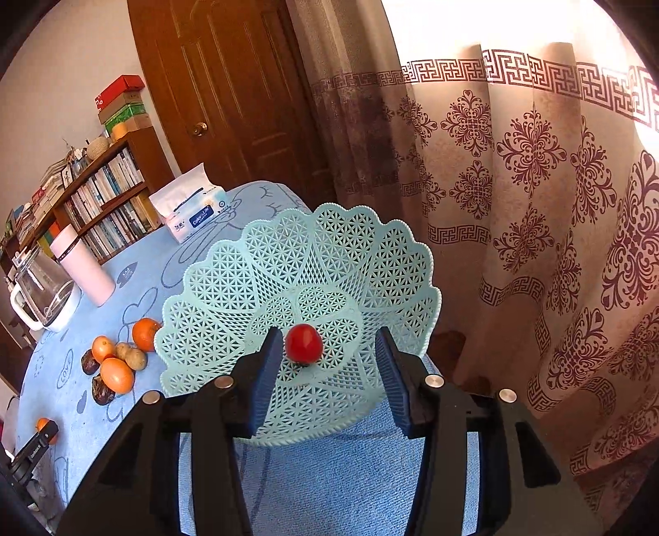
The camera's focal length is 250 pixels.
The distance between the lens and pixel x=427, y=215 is 590 mm.
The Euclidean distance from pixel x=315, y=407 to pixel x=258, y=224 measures 185 mm.
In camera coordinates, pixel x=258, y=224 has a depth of 253 mm.
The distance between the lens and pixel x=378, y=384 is 130 mm.
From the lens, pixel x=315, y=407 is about 141 mm away.
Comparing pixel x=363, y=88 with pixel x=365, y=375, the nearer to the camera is pixel x=365, y=375.
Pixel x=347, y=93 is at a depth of 664 mm.
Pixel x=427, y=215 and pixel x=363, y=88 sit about 472 mm from each other.
